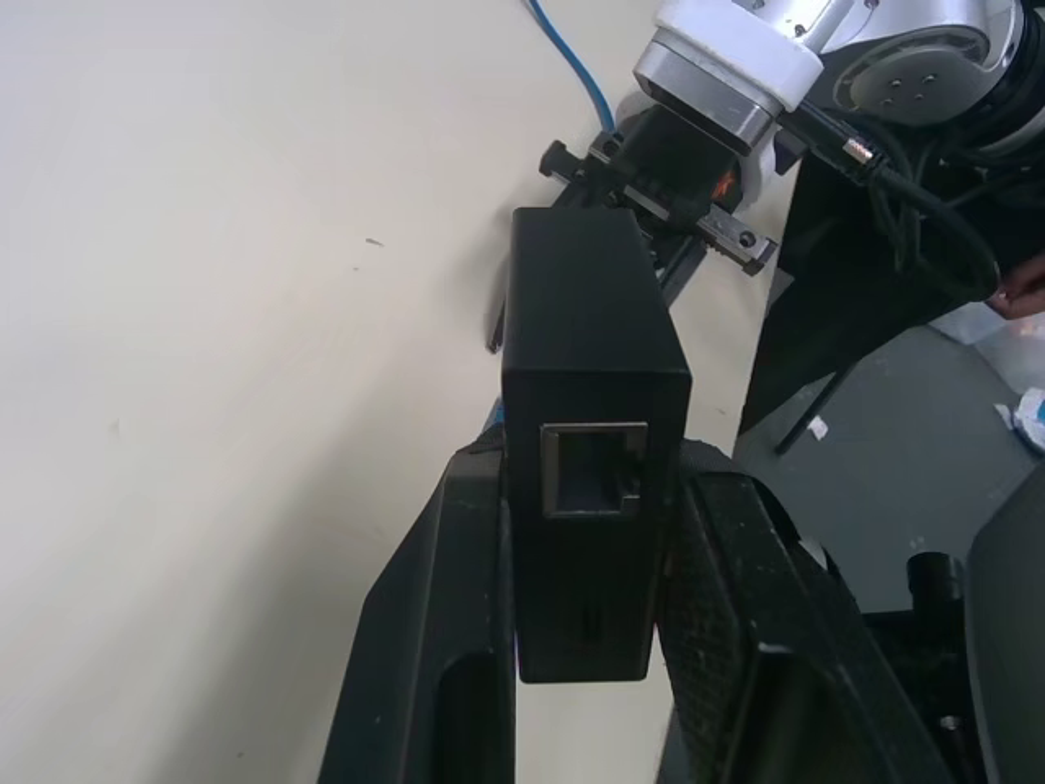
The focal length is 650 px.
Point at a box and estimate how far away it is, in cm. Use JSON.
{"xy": [590, 342], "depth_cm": 7.4}
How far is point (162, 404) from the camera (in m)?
0.179
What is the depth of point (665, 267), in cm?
25.2
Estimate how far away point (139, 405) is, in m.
0.176
